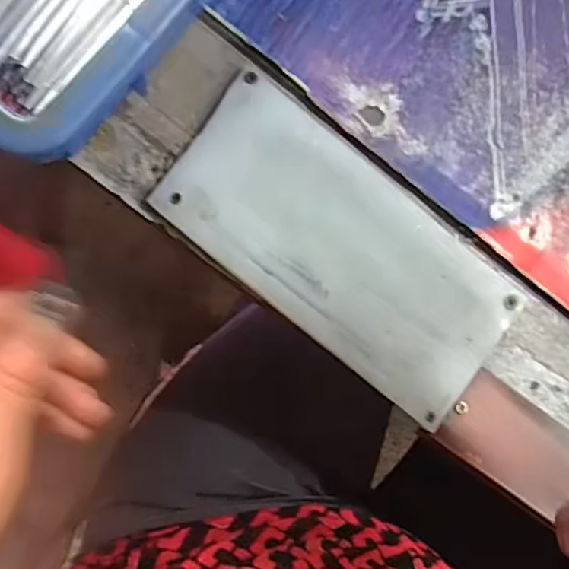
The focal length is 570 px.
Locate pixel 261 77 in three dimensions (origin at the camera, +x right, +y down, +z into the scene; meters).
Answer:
(-0.013, -0.111, 0.307)

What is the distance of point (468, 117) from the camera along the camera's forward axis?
33.4 centimetres

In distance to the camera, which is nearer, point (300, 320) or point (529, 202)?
point (300, 320)

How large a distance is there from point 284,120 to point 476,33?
0.131 metres

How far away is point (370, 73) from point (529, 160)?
0.106 metres

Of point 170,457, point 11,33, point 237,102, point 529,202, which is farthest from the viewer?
point 170,457

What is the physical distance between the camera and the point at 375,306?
12.18 inches

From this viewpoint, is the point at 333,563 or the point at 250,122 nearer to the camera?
the point at 250,122

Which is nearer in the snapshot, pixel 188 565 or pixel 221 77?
pixel 221 77

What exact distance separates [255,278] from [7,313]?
12.2cm

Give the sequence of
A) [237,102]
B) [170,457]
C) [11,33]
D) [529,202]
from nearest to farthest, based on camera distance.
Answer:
[11,33] → [237,102] → [529,202] → [170,457]

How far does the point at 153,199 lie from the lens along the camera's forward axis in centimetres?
29.4

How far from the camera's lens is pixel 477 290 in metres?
0.323

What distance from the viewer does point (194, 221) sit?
295mm

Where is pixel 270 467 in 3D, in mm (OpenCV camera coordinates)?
(-11, 139, 425)

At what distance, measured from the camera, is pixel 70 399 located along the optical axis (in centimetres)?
25.5

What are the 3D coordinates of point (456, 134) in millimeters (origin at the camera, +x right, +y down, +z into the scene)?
(99, -87, 333)

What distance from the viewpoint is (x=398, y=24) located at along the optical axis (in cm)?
33.1

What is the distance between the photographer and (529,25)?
346 millimetres

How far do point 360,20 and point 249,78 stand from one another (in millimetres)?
76

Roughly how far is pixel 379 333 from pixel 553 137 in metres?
0.159

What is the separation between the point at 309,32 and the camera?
0.321 metres

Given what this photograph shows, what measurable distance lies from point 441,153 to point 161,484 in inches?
11.66
